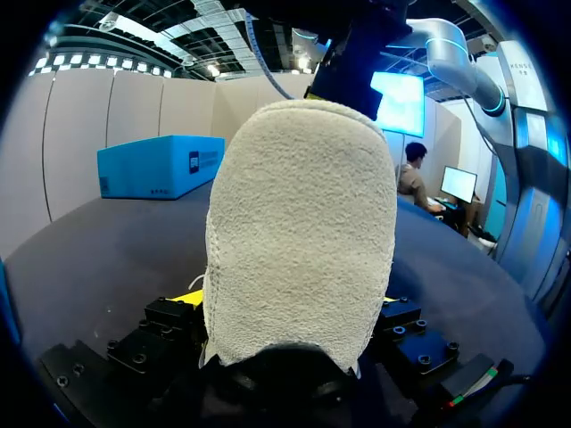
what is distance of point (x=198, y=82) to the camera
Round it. roughly 192 cm
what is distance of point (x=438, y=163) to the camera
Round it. roughly 177 cm
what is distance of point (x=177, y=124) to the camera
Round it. roughly 197 cm
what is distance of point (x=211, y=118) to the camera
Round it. roughly 230 cm
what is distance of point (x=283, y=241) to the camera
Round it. roughly 5 cm
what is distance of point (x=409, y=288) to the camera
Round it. roughly 15 cm
